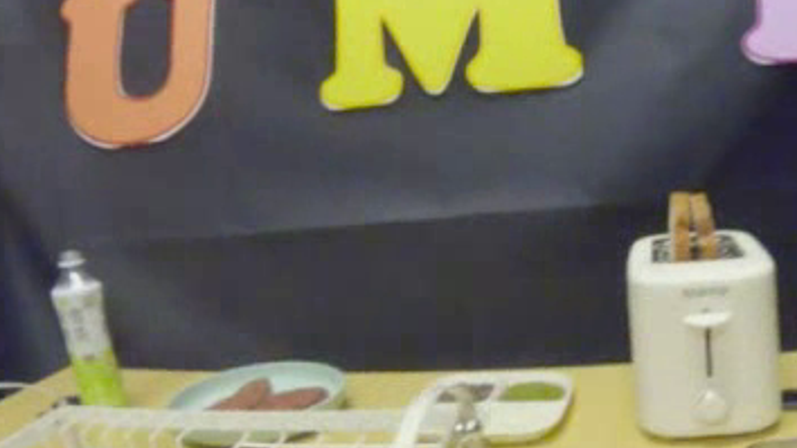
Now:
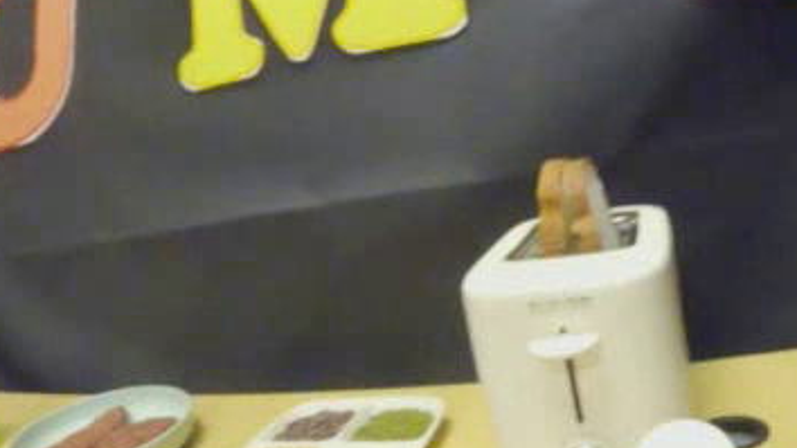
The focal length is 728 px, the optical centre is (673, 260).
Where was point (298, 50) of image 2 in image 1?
[434, 84]
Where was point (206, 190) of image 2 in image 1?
[339, 197]
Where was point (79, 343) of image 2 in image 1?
[189, 327]
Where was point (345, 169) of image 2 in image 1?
[471, 189]
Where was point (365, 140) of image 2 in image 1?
[491, 166]
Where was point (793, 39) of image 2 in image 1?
out of view
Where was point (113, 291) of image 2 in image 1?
[234, 280]
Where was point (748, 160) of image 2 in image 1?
out of view
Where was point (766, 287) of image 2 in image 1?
out of view
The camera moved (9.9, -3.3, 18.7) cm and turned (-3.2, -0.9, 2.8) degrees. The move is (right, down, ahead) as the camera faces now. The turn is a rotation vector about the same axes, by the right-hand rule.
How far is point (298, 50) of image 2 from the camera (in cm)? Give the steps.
In image 1: (434, 84)
Lens distortion: too large to triangulate
Depth by eye ≈ 68.2 cm
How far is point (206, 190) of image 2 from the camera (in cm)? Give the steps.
In image 1: (339, 197)
Lens distortion: too large to triangulate
Depth by eye ≈ 69.5 cm
